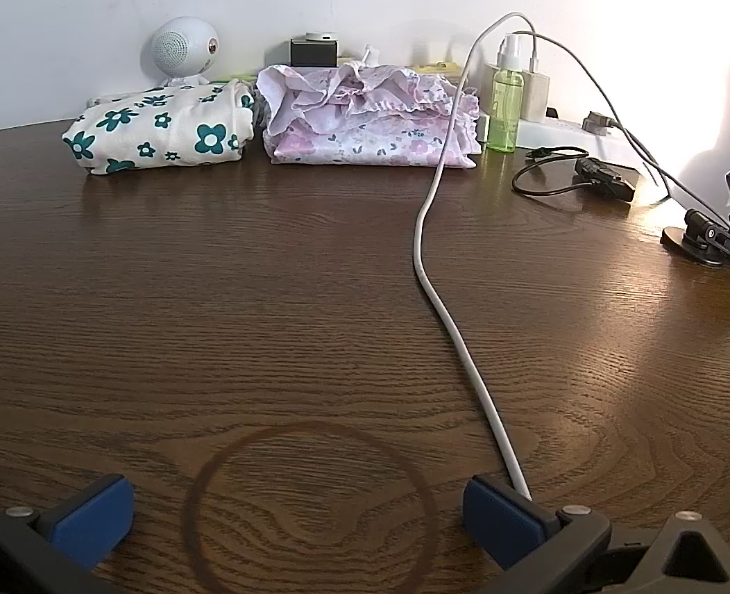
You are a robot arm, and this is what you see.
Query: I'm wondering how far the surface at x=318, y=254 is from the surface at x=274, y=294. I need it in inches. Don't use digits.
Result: Two inches
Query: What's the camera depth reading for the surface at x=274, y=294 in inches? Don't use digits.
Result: Ten inches
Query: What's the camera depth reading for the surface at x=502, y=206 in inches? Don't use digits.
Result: Fifteen inches
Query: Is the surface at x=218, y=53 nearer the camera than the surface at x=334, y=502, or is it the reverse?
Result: The surface at x=334, y=502
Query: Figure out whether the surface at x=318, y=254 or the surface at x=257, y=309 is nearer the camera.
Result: The surface at x=257, y=309
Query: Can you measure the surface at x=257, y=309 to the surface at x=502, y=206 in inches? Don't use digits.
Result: Nine inches
